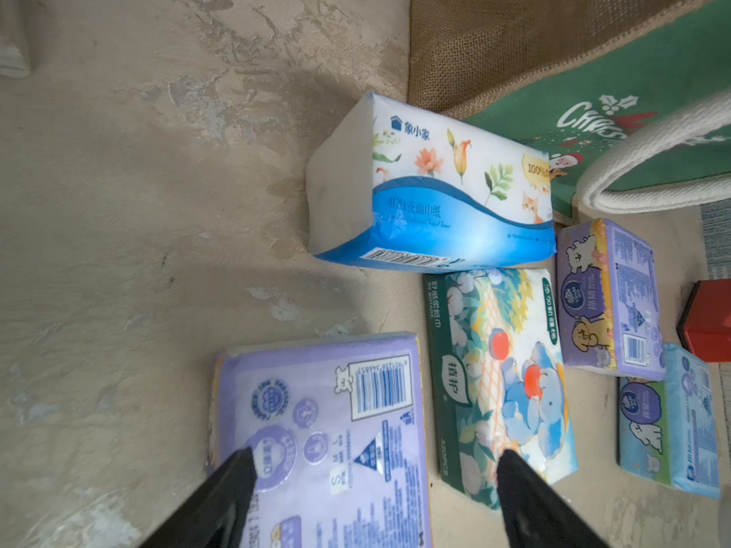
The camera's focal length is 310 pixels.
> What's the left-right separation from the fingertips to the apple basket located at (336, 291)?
I don't see any apple basket in this image.
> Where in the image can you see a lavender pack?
(315, 393)
